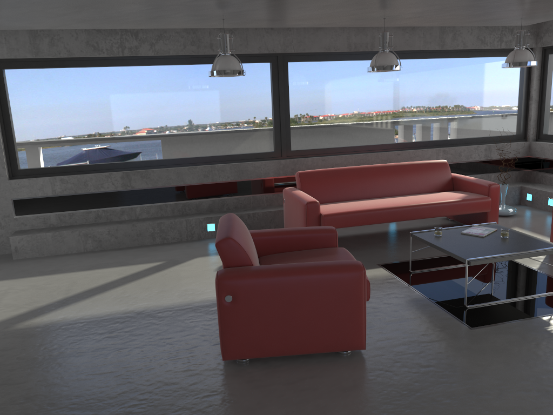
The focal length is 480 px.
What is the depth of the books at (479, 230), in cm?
482.8
